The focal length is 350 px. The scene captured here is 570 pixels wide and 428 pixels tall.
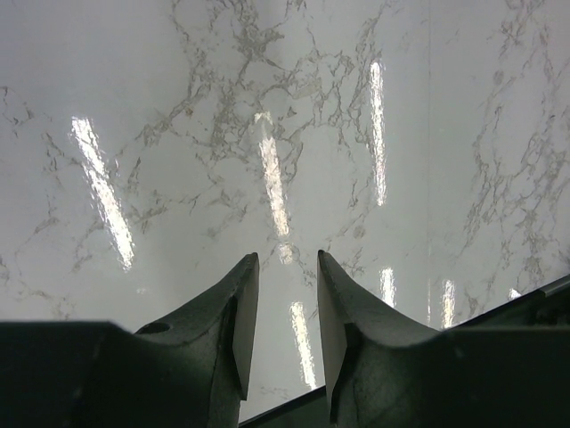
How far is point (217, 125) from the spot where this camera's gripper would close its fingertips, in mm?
135

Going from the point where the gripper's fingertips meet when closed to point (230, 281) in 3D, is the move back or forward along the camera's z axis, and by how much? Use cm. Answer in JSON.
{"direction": "back", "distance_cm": 3.9}

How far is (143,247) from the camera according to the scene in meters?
0.254

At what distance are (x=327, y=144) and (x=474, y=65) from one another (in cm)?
15.7

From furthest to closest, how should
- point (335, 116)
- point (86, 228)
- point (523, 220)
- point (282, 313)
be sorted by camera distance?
point (523, 220), point (282, 313), point (335, 116), point (86, 228)

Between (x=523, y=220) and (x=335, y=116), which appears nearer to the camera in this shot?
(x=335, y=116)

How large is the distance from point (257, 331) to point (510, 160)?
0.311 meters

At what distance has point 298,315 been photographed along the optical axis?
32.8 centimetres

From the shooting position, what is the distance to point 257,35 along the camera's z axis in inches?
9.25

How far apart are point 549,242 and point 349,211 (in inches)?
12.11

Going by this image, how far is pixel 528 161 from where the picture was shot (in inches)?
14.77

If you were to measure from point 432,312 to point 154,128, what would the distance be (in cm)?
34.7

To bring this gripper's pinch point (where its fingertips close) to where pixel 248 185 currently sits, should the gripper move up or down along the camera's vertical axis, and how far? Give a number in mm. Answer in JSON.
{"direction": "up", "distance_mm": 42}

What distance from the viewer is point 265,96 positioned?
0.251m

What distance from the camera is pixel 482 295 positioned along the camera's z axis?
42.2 centimetres

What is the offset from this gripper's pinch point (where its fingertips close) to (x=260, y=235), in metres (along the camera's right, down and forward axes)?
(-0.023, -0.002, 0.136)

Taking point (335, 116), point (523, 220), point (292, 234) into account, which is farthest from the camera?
point (523, 220)

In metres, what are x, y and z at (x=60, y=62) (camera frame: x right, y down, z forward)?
(-0.134, -0.089, 0.201)

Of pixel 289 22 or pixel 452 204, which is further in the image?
pixel 452 204

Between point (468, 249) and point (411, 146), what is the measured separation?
0.153 m

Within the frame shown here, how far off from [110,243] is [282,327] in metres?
0.167

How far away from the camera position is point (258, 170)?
0.875ft

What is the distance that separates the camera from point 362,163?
0.298 meters

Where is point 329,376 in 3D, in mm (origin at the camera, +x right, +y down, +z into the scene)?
(12, 47, 101)

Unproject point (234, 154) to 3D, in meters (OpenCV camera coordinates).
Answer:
(-0.041, -0.044, 0.256)

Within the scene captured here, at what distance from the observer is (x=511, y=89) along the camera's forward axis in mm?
333

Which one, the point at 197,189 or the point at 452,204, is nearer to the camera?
the point at 197,189
